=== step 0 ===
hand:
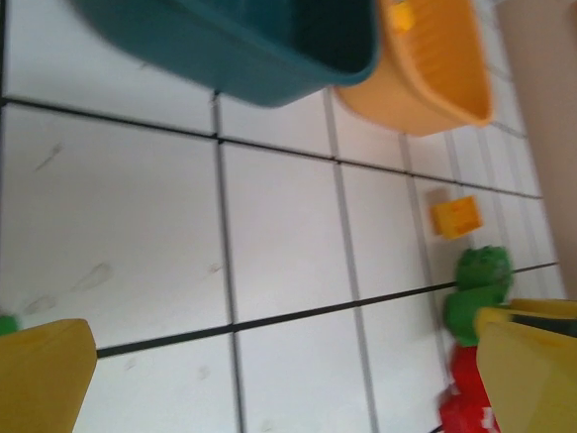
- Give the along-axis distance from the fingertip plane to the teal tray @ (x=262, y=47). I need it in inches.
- Still 4.0 inches.
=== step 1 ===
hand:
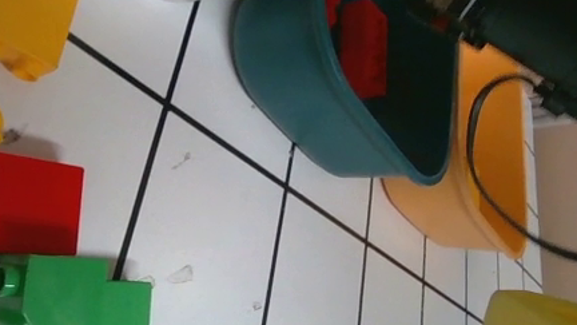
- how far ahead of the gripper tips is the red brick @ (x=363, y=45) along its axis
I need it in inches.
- About 11.1 inches.
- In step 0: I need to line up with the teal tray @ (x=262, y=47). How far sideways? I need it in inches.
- That's 0.4 inches left.
